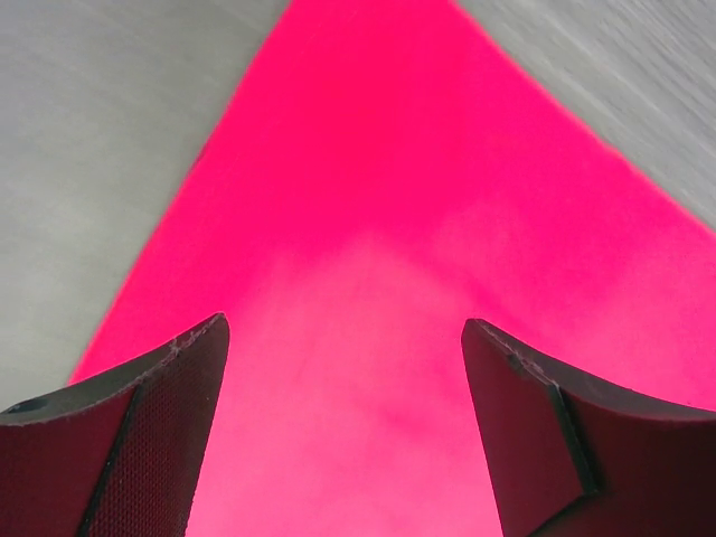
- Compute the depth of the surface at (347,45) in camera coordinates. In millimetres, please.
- 190mm
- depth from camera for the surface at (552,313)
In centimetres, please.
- 26.2cm
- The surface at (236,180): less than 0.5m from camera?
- yes
